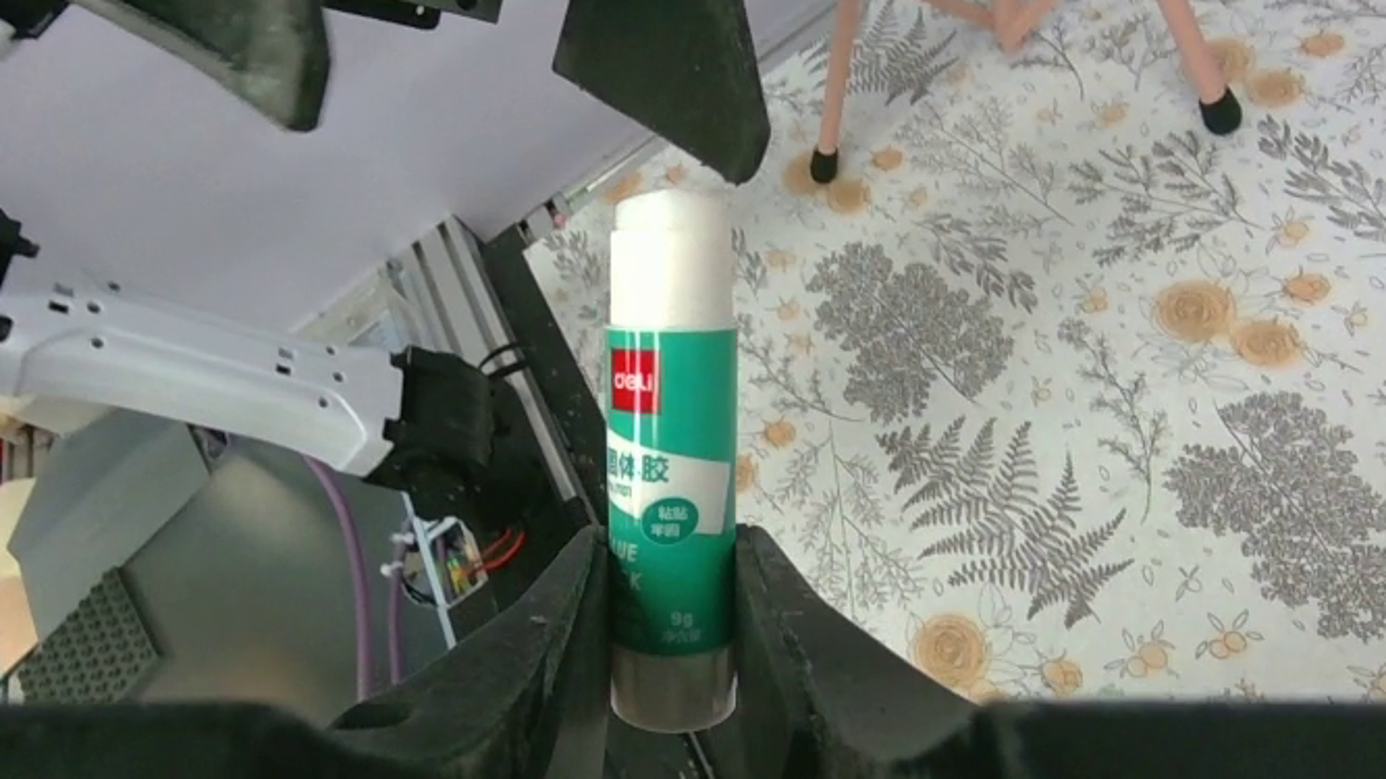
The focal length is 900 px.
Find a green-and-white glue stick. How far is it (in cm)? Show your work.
Position in the image: (672, 308)
Endpoints: (669, 730), (674, 192)
Size in pixels = sqrt((674 - 669)^2 + (730 - 192)^2) = 538 px
Physical size: about 7.8 cm
Distance from the camera = focal length * physical size / size in pixels = 900 * 7.8 / 538 = 13.0 cm
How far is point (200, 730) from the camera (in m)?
0.033
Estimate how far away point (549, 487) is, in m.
0.643
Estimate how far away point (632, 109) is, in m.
0.206
